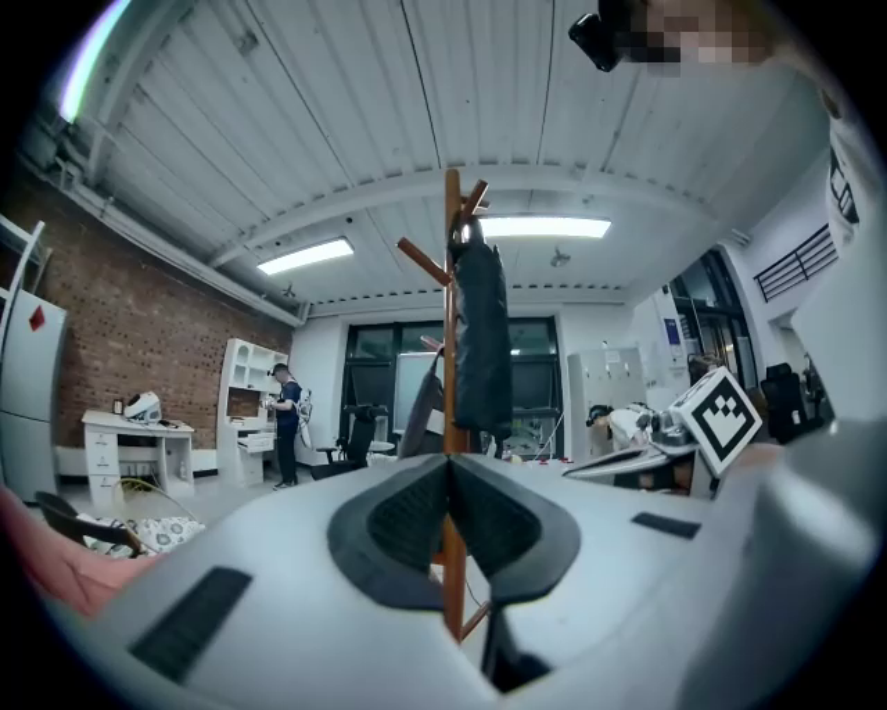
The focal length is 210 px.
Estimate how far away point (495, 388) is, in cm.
19.6
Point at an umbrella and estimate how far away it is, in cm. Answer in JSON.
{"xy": [482, 333], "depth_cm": 21.7}
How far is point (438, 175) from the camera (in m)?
1.172
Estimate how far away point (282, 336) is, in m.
2.755
